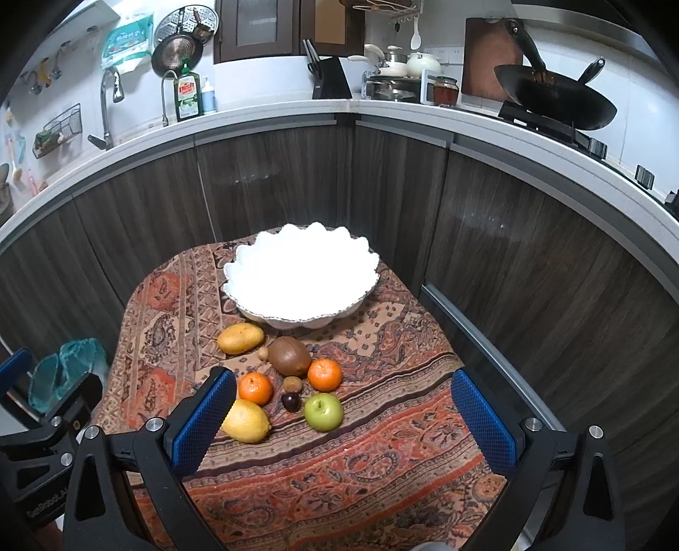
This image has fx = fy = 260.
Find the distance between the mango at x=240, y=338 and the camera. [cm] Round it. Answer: I'd estimate 38 centimeters.
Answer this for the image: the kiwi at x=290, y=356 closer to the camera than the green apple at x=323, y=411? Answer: no
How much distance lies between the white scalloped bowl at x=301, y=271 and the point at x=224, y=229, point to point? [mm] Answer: Just about 337 millimeters.
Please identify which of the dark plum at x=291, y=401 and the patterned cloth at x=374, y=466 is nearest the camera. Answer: Should be the patterned cloth.
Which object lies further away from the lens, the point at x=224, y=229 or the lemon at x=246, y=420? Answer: The point at x=224, y=229.
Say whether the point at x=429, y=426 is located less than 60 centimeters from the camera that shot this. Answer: yes
